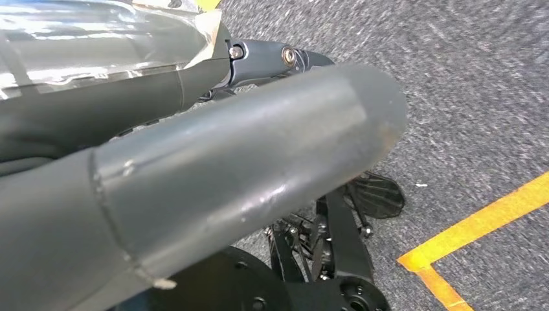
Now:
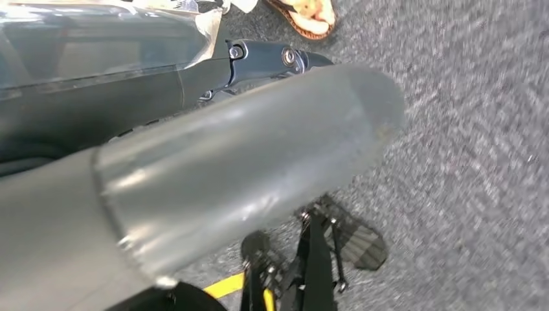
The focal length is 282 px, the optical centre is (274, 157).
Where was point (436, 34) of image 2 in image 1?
out of view
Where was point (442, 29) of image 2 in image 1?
out of view
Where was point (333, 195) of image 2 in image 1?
hidden
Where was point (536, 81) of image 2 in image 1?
out of view
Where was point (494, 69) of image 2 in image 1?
out of view
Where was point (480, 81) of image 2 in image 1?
out of view
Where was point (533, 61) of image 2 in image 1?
out of view
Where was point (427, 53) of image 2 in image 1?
out of view
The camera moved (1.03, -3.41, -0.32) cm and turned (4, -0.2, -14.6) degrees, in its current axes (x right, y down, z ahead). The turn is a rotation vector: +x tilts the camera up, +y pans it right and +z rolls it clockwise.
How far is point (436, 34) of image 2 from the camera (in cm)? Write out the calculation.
Same point in image 1: out of view, so can't triangulate
Depth by eye ≈ 50.3 cm
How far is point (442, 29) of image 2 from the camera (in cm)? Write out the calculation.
Same point in image 1: out of view, so can't triangulate
Depth by eye ≈ 49.8 cm
